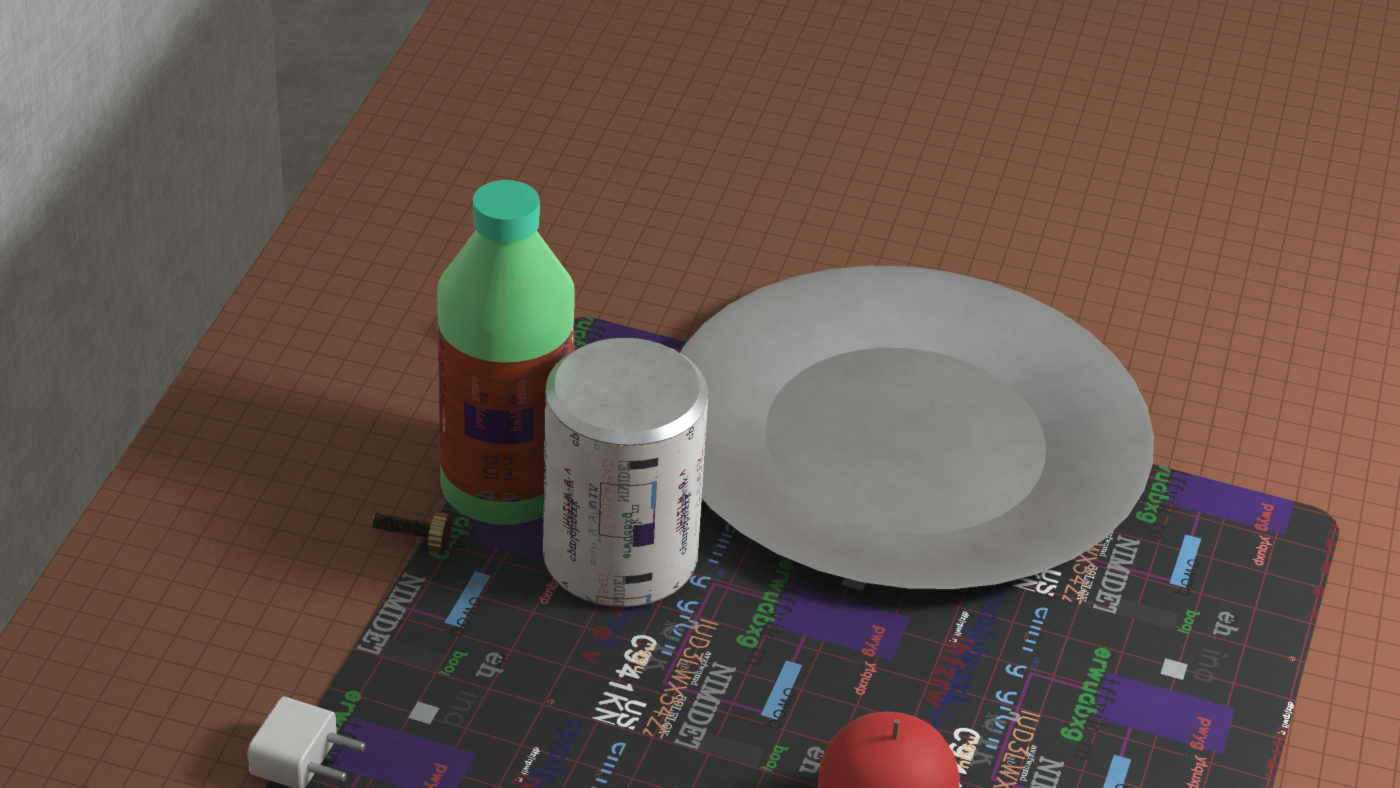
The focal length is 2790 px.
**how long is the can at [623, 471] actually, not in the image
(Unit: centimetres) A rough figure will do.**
That's around 13cm.

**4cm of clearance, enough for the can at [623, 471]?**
No

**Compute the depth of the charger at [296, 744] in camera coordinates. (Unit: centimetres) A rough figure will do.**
It's roughly 121cm from the lens.

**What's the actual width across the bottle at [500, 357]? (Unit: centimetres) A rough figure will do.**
Looks like 6cm.

